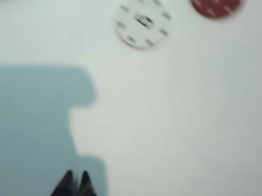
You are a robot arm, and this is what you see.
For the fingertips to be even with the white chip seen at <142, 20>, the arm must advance 140 millimetres.
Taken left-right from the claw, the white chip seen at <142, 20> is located 33 millimetres to the right.
